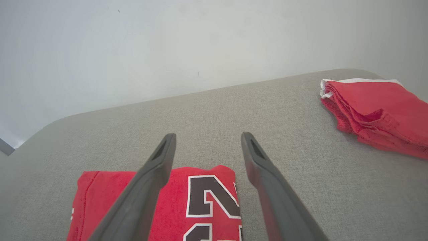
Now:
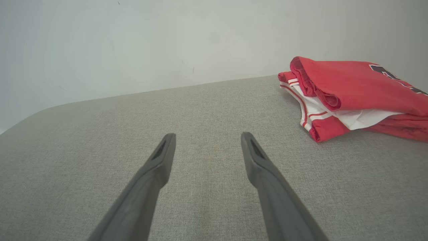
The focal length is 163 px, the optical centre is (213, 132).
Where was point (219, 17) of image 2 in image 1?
[222, 18]
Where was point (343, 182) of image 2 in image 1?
[359, 215]
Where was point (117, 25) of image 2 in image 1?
[118, 33]
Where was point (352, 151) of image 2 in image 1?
[369, 177]
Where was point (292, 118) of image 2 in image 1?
[303, 136]
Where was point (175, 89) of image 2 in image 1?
[180, 99]
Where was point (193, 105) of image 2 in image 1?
[199, 121]
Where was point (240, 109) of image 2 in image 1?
[248, 126]
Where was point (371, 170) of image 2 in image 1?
[389, 201]
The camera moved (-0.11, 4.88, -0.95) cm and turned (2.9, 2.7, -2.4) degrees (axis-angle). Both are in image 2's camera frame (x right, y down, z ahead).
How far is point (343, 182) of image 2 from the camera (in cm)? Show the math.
Match in image 1: (359, 215)
Lens distortion: too large to triangulate
Depth ≈ 17.9 cm
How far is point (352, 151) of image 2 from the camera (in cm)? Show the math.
Match in image 1: (369, 177)
Lens distortion: too large to triangulate
Depth ≈ 20.6 cm
